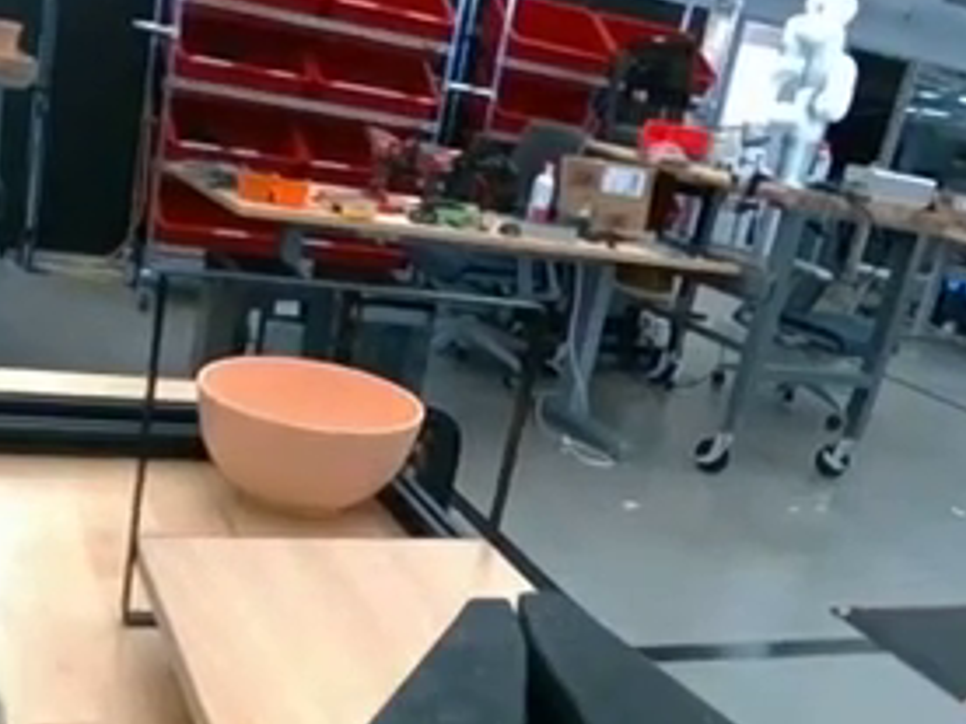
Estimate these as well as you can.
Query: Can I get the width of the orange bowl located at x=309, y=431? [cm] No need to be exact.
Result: 13
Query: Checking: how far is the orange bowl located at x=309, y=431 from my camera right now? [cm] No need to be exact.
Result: 67
